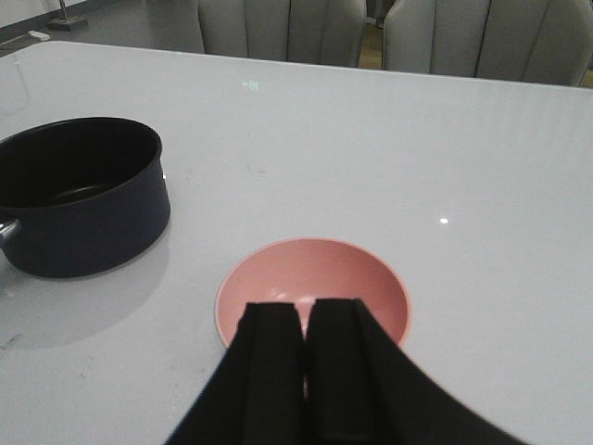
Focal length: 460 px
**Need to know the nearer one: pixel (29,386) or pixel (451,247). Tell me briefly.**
In the comparison between pixel (29,386) and pixel (451,247), the closer to the camera is pixel (29,386).

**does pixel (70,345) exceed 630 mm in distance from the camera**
nope

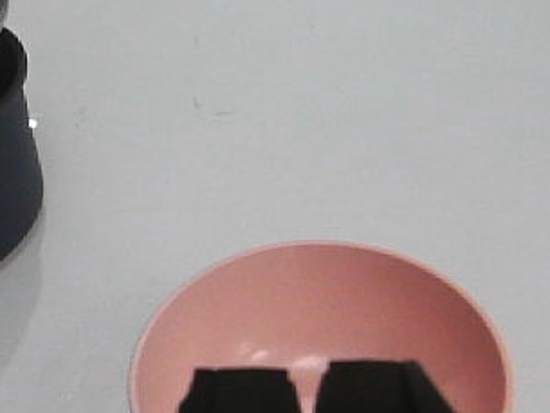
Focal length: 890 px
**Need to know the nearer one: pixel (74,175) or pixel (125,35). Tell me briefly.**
In the comparison between pixel (74,175) and pixel (125,35), the closer to the camera is pixel (74,175).

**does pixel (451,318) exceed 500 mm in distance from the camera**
nope

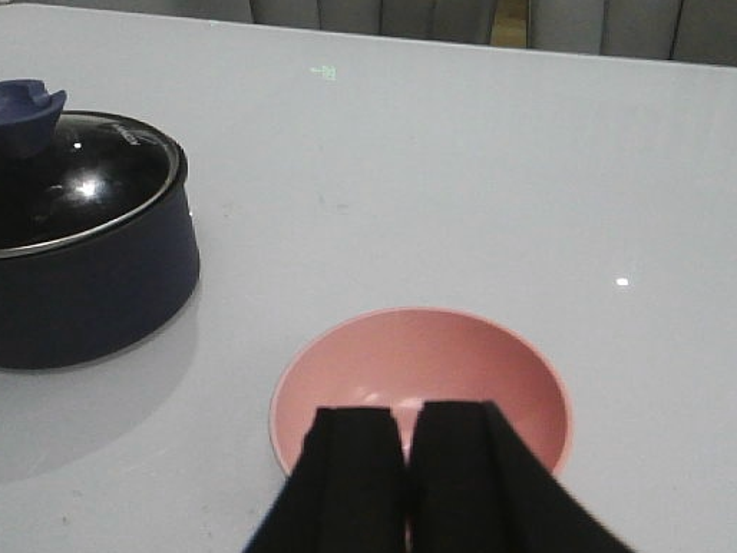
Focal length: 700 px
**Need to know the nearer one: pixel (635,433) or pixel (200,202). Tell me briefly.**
In the comparison between pixel (635,433) and pixel (200,202), the closer to the camera is pixel (635,433).

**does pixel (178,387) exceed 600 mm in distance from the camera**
nope

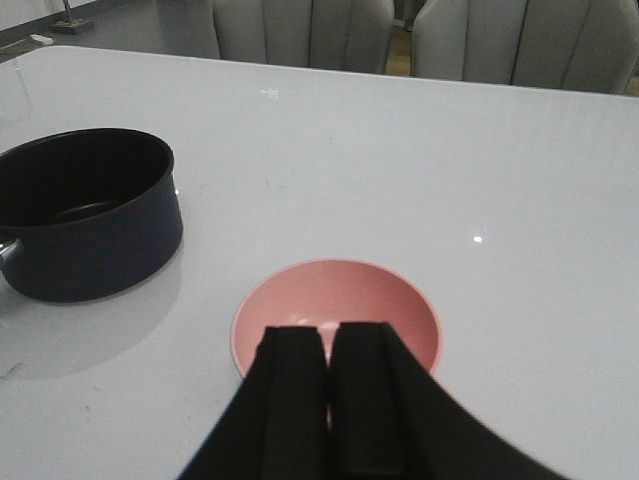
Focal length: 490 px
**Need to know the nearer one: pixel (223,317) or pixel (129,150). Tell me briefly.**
In the comparison between pixel (223,317) and pixel (129,150), the closer to the camera is pixel (223,317).

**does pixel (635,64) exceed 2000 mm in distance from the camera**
nope

